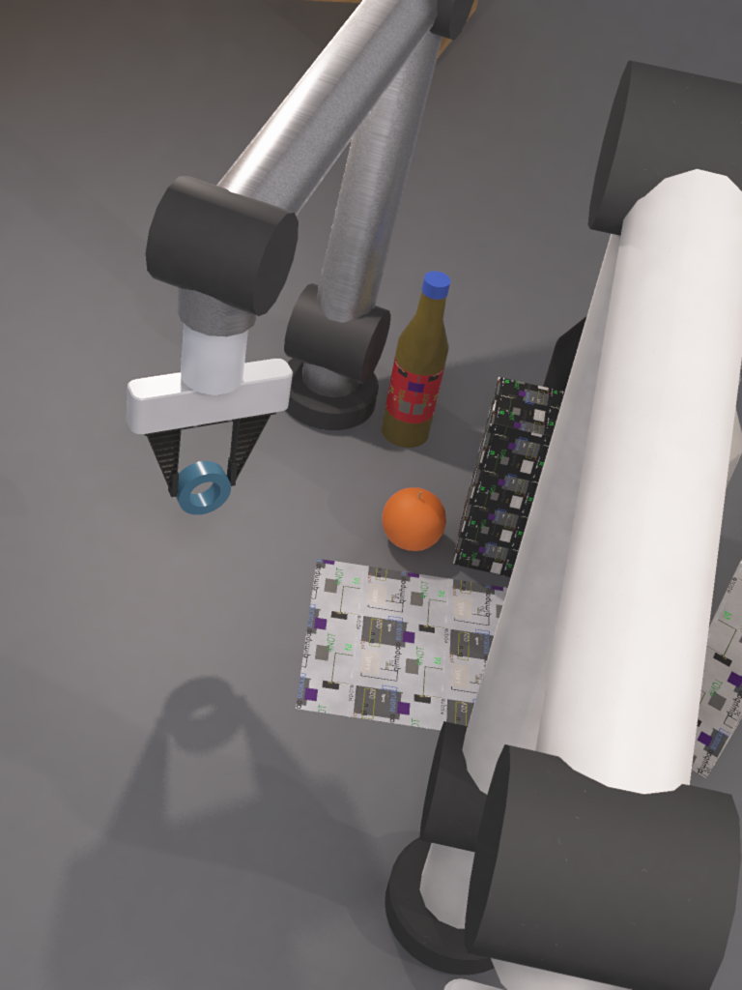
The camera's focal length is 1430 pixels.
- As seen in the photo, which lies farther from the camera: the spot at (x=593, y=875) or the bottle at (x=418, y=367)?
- The bottle at (x=418, y=367)
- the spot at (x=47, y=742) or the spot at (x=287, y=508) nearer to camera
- The spot at (x=47, y=742)
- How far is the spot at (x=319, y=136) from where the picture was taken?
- 1.28 m
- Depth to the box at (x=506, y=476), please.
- 1.51 m
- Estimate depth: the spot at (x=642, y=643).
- 0.69 m
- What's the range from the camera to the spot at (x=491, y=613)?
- 1.57 m
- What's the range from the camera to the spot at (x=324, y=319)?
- 1.67 m
